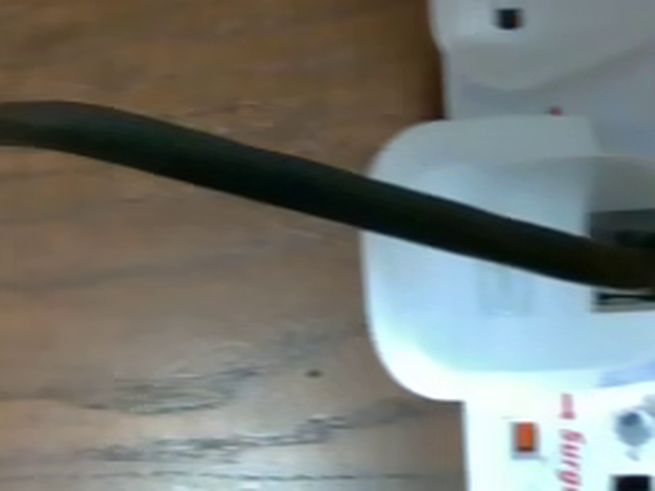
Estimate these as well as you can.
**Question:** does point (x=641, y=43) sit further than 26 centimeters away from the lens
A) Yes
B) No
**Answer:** B) No

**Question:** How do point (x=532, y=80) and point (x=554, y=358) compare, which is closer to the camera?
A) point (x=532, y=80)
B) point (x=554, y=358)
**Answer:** B) point (x=554, y=358)

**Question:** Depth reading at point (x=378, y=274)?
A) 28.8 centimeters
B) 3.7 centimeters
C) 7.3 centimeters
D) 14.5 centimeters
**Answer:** D) 14.5 centimeters

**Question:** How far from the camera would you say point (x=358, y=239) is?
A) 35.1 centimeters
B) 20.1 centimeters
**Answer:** B) 20.1 centimeters

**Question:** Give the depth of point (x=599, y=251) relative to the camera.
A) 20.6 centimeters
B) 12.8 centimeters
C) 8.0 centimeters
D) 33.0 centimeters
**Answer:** B) 12.8 centimeters

